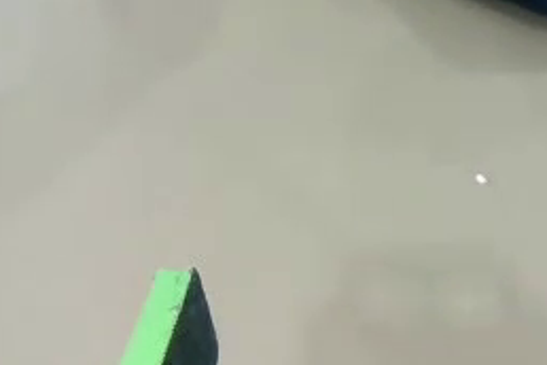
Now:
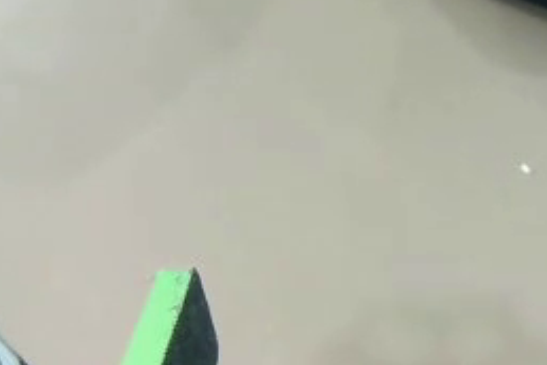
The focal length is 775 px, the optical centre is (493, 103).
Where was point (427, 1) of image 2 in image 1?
out of view
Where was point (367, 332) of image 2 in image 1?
[314, 360]
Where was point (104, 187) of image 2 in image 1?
[34, 207]
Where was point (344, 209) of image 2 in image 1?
[285, 226]
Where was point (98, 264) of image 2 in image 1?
[31, 289]
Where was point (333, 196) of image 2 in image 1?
[274, 213]
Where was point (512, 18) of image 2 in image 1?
[465, 11]
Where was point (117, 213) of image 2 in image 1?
[48, 234]
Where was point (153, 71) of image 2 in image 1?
[81, 79]
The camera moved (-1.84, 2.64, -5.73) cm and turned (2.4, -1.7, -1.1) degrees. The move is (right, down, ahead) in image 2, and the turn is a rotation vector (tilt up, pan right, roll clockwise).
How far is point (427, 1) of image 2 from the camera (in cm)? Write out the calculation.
Match in image 1: out of view, so can't triangulate
Depth ≈ 66.1 cm
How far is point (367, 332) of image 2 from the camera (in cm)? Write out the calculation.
Match in image 1: (314, 360)
Lens distortion: too large to triangulate
Depth ≈ 57.5 cm
